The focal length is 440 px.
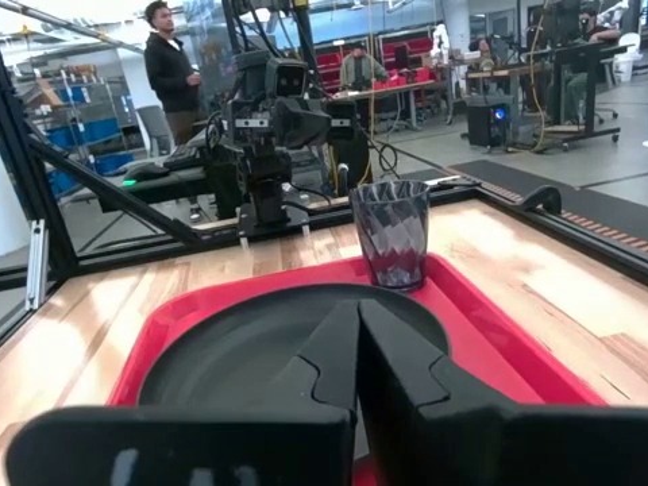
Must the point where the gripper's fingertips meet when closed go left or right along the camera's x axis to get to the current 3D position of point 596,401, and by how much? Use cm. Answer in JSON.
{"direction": "right", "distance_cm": 17.2}

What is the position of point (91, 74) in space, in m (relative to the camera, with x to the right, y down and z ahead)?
(-2.274, -1.639, 4.176)

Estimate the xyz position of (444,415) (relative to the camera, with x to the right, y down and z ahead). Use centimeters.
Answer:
(1.5, 2.2, 5.5)

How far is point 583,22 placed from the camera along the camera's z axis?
3937 millimetres

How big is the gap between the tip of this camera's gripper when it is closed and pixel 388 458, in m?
0.038

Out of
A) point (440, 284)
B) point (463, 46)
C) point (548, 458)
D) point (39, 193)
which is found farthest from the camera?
point (463, 46)

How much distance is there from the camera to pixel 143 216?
0.716 metres

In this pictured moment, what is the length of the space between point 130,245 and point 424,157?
3.784 meters

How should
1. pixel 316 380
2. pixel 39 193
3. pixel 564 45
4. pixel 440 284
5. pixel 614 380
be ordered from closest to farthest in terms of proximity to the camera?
pixel 316 380, pixel 614 380, pixel 440 284, pixel 39 193, pixel 564 45

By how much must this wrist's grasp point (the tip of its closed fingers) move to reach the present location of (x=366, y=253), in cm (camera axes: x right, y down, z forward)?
(4.0, -0.8, 38.9)

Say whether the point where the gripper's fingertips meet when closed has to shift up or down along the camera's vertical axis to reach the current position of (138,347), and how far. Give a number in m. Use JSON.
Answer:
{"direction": "down", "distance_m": 0.086}

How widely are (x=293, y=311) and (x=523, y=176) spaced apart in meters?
3.306

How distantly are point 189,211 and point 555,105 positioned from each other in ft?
12.603

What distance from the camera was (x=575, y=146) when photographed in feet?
12.936

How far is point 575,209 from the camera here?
8.684ft

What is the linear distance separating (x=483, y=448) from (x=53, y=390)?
1.610 feet

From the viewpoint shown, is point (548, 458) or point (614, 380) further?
point (614, 380)

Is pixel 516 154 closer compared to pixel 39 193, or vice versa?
pixel 39 193

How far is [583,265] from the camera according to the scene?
480 mm

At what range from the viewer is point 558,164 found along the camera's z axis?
3.502 meters

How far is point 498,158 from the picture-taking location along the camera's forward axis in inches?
153.09

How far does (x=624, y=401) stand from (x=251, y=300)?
32.8 centimetres

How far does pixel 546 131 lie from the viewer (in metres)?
3.879

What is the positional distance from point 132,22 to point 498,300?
4.915m

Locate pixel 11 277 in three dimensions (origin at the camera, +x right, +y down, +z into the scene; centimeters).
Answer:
(-52.6, 5.8, 71.1)

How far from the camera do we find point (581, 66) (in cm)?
380.4

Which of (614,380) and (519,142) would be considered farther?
(519,142)
